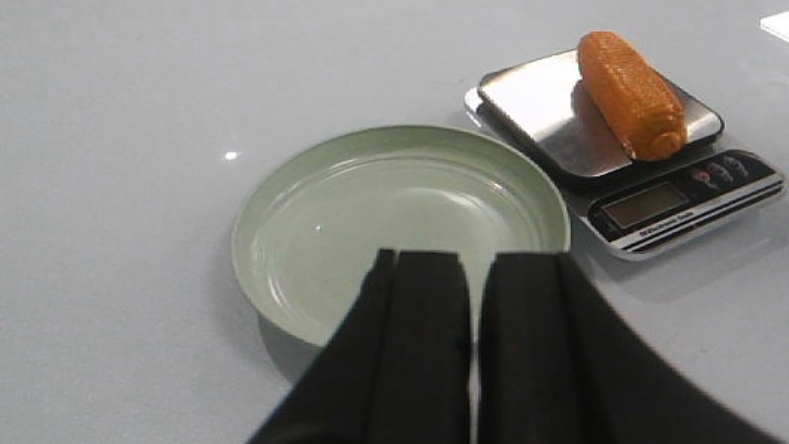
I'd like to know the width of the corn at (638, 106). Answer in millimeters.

46 mm

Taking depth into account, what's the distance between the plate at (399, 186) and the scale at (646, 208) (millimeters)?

163 mm

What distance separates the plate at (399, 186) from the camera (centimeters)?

49.5 cm

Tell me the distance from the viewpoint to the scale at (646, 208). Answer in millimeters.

459 mm

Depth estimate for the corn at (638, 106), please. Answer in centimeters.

45.8 cm

